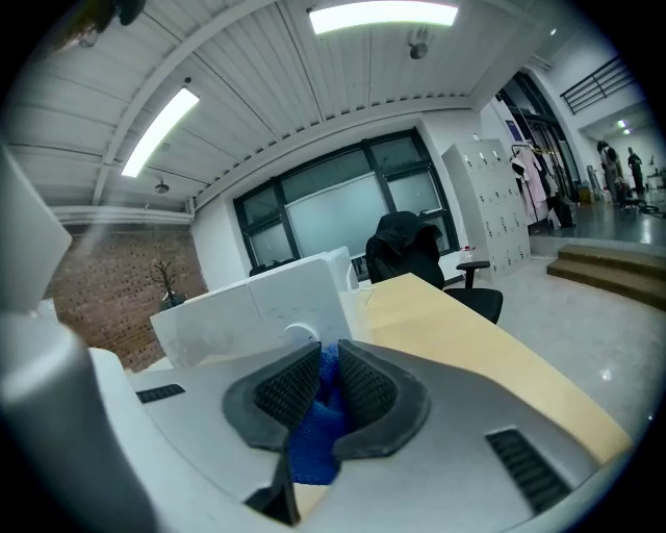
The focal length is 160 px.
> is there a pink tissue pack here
nope
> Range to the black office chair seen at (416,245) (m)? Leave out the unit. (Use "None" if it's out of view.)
1.05
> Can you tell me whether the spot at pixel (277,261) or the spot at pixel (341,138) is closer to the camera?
spot at pixel (341,138)
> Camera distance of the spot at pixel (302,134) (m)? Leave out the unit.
2.05
